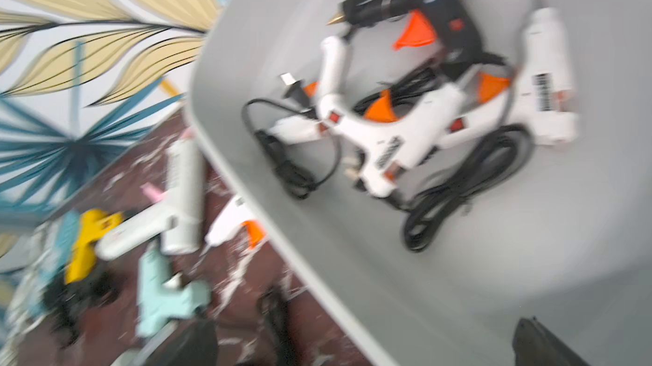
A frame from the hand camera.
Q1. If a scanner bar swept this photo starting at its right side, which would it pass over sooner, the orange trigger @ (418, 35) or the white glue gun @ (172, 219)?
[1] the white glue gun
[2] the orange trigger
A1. 2

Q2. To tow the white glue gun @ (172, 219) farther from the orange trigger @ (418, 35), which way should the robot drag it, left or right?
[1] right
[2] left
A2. 2

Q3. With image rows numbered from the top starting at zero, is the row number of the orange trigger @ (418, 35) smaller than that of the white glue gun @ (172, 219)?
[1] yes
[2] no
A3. 1

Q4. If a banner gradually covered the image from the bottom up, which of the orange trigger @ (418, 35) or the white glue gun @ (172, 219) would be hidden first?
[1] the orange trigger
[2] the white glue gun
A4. 2

